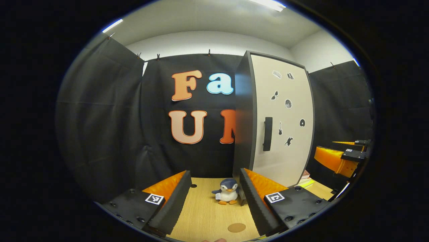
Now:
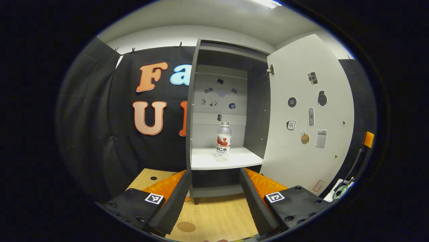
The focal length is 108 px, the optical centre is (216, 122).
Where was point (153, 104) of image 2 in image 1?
[192, 113]
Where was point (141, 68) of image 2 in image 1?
[173, 76]
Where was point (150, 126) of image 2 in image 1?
[189, 135]
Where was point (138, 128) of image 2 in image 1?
[176, 137]
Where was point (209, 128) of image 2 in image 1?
hidden
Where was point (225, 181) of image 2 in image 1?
hidden
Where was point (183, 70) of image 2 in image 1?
[218, 78]
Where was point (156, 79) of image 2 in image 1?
[192, 88]
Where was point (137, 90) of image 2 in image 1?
[173, 99]
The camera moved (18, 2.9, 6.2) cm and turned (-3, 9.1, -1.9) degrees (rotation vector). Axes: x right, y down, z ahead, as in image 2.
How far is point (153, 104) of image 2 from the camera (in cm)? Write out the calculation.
Match in image 1: (192, 113)
Lens distortion: too large to triangulate
Estimated depth ≈ 75.4 cm
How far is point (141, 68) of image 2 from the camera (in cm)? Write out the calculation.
Match in image 1: (173, 76)
Lens distortion: too large to triangulate
Estimated depth ≈ 69.5 cm
